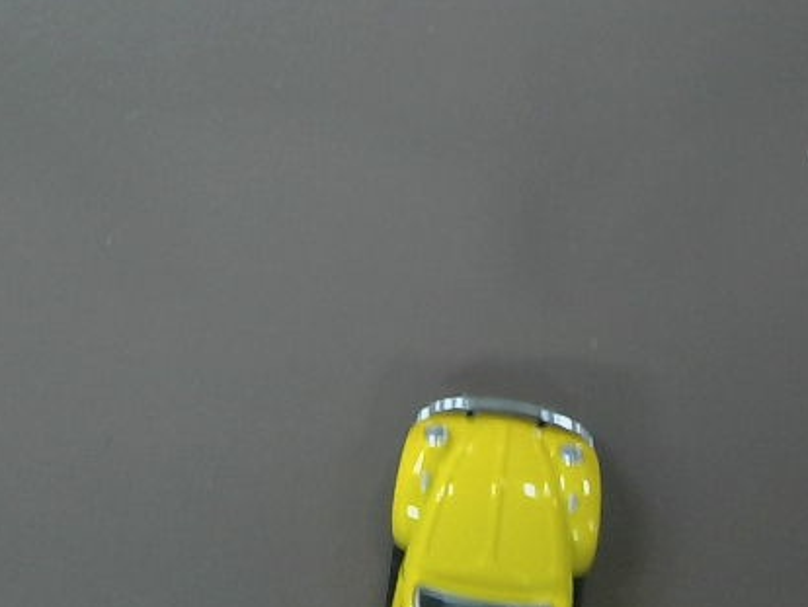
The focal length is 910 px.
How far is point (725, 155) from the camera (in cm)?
23.3
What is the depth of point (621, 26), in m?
0.237
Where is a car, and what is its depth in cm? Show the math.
Pixel: (498, 475)
Edges: (393, 535), (594, 552)
Apparent size = sqrt((594 - 393)**2 + (552 - 535)**2) = 202 px
Real size ~ 4.6 cm
Distance from the camera = focal length * real size / apparent size = 910 * 4.6 / 202 = 20.7 cm
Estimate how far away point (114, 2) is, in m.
0.244
